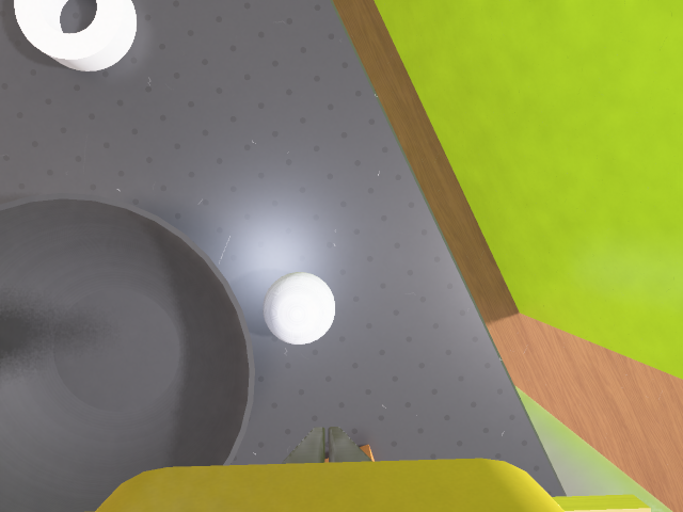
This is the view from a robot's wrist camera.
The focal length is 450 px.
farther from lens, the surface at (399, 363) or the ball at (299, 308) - the surface at (399, 363)
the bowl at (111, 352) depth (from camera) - 283 mm
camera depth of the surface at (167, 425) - 281 mm
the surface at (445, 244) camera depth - 291 mm
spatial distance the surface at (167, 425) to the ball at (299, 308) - 120 mm
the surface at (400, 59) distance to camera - 1121 mm
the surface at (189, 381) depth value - 284 mm
